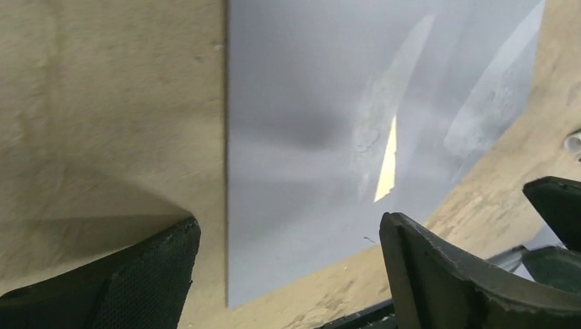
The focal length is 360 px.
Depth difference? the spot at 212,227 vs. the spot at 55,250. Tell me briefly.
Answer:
34 mm more distance.
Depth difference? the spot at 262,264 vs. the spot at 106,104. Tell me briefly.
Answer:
95 mm more distance.
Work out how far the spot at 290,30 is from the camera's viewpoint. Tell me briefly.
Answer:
Roughly 118 mm from the viewpoint.
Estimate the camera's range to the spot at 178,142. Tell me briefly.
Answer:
Looks like 124 mm.
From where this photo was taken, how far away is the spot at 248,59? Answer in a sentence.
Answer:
I'd estimate 117 mm.
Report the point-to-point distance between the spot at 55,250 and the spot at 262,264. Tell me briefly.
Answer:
Approximately 100 mm.
